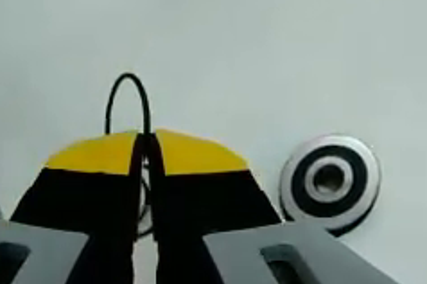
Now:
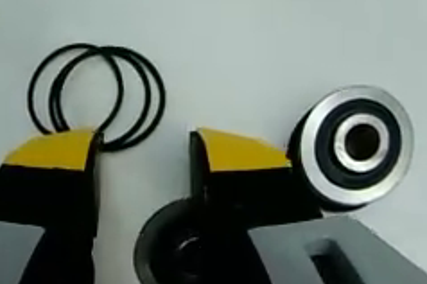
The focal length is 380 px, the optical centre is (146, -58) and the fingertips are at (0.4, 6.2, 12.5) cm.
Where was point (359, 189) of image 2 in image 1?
[327, 216]
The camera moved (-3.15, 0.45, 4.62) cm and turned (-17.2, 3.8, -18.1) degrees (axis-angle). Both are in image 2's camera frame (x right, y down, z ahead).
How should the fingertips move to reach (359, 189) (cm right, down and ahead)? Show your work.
In image 1: (327, 216)
Lens distortion: too large to triangulate
Depth ≈ 8.6 cm
Right of the camera ≈ 6.6 cm
Down from the camera ≈ 7.7 cm
From the fingertips = (right, down, depth) − fingertips = (6.6, 7.7, 8.6) − (0.4, 6.2, 12.5) = (6.2, 1.5, -3.9) cm
Would the fingertips close on that exact spot? no
